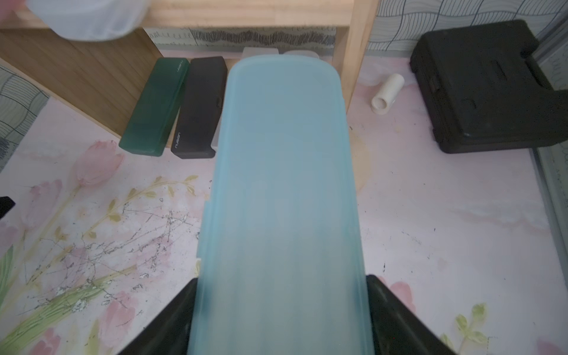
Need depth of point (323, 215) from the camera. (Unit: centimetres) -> 10.0
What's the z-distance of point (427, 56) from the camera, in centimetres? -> 38.5
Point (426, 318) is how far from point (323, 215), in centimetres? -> 32.3
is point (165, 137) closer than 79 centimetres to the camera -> yes
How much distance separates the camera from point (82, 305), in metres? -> 0.348
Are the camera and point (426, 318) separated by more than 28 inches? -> no
